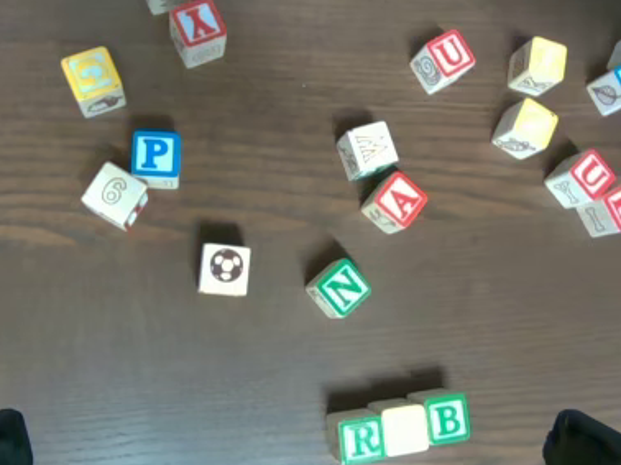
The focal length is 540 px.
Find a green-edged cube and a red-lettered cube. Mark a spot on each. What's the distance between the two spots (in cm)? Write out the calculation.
Green-edged cube: pixel (339, 288), depth ≈ 35.3 cm
Red-lettered cube: pixel (398, 201), depth ≈ 36.7 cm
Difference in the image plane ≈ 7.2 cm
Depth difference = 36.7 − 35.3 = 1.4 cm
Straight-line distance = √(difference in the image plane² + depth difference²) = √(7.2² + 1.4²) = 7.3 cm
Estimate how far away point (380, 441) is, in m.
0.345
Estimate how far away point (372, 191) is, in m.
0.397
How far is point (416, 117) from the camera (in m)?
0.411
